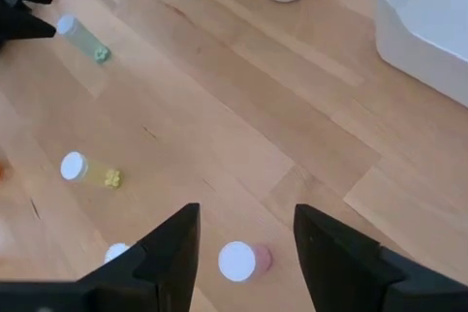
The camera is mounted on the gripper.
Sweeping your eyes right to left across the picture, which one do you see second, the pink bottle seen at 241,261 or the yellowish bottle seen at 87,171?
the yellowish bottle
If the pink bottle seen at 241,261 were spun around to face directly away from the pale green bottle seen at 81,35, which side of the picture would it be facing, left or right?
right
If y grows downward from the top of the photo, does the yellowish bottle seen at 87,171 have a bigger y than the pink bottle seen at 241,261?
no
